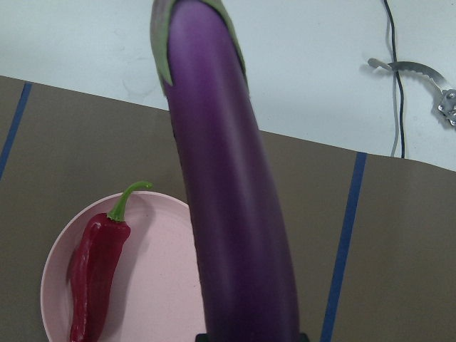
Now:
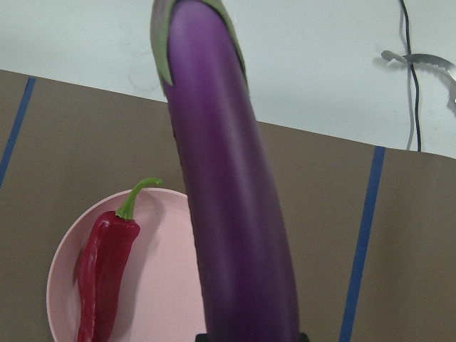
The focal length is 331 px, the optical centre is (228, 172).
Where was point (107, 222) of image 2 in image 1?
[99, 224]
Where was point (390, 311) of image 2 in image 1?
[369, 311]
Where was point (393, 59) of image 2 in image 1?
[379, 66]
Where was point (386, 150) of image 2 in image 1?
[367, 156]
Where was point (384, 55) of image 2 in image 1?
[370, 62]
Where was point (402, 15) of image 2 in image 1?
[388, 23]
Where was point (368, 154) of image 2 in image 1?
[350, 160]
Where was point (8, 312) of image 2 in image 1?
[3, 310]
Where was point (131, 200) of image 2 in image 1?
[122, 203]
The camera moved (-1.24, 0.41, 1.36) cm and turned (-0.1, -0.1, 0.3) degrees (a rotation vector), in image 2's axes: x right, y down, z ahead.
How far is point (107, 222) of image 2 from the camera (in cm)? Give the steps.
Match in image 1: (99, 224)
Lens distortion: small
Without the rotation = (99, 224) rotated by (0.1, 0.1, -0.3) degrees = (100, 224)
Parallax in x = 100 - 107 = -7 px, too small to triangulate
Depth by eye ≈ 30.9 cm
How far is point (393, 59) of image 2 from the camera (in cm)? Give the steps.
Match in image 1: (379, 66)
Lens distortion: small
Without the rotation = (379, 66) rotated by (0.1, 0.1, -0.3) degrees = (379, 64)
Parallax in x = 379 - 393 = -14 px
Pixels from centre = 379 - 228 = 151 px
Depth = (focal length × move right - pixels from centre × move ahead) / parallax = (331 × (-1.24) - 151 × 1.36) / (-14) = (-410.44 - 205.36) / (-14) = -615.8 / (-14) = 44.0 cm
